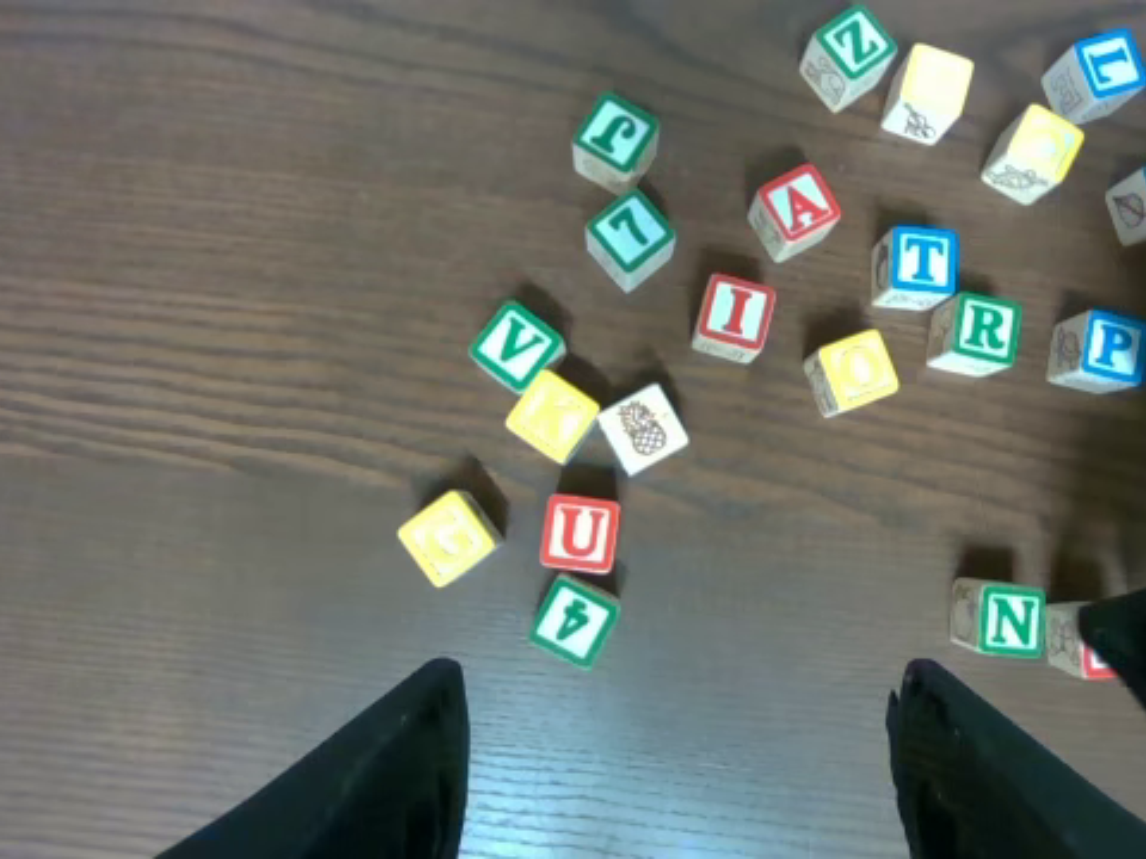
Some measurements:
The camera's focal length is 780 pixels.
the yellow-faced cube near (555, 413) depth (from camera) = 332mm
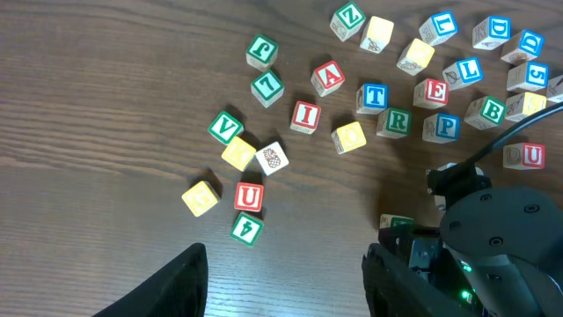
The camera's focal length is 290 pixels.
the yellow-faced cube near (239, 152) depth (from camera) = 332mm
